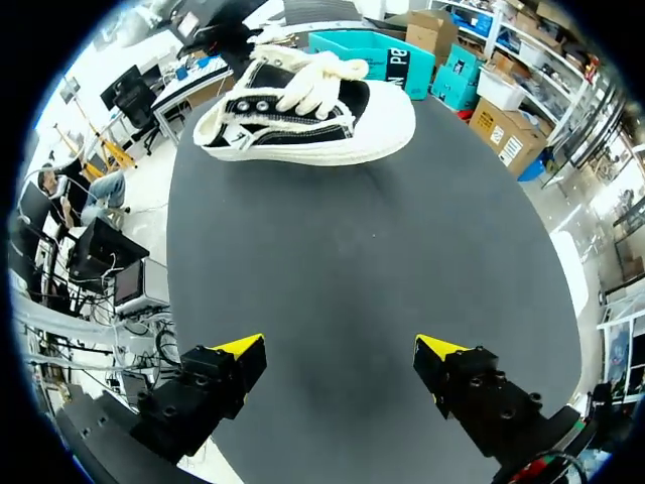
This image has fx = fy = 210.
> How far do you reckon point x=274, y=399 is from point x=250, y=379, in cm? Round it. Reply in plain English.
My estimate is 16 centimeters.
> What depth would a depth sensor at the camera report for point x=282, y=406, in cm? Round it. Reply in plain English.
It's about 20 centimeters away.
> Quick one: depth of point x=163, y=212, in cm? Round it. Reply in plain English.
About 127 centimeters from the camera.
> camera to point x=295, y=342 distance pls
Use cm. Round it. Reply in plain English.
Approximately 23 centimeters.
> Need depth of point x=274, y=399 from the camera. Use cm. Round it. Reply in plain English.
Roughly 20 centimeters from the viewpoint.
> Depth to point x=365, y=373, please. Use cm. Round it. Reply in plain English.
22 centimeters, roughly.
> How much distance lies between point x=282, y=406 and point x=365, y=373, point to point, in cm? Round it. Reply in plain English.
Close to 11 centimeters.
